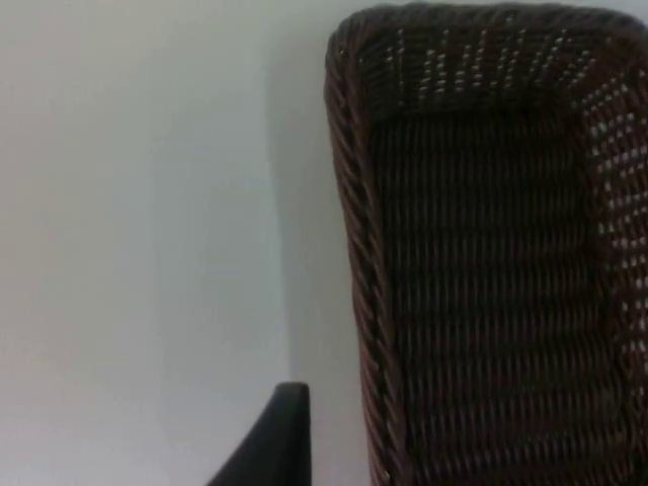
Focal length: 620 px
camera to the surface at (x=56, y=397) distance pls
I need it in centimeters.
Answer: 30.2 cm
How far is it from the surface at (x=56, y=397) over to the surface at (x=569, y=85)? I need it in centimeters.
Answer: 33.1 cm
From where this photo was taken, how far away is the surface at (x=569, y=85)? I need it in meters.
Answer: 0.374 m
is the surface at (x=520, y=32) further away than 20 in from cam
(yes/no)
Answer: no
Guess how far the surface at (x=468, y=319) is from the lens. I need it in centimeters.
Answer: 34.2 cm
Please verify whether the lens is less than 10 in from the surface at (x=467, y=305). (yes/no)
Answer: no
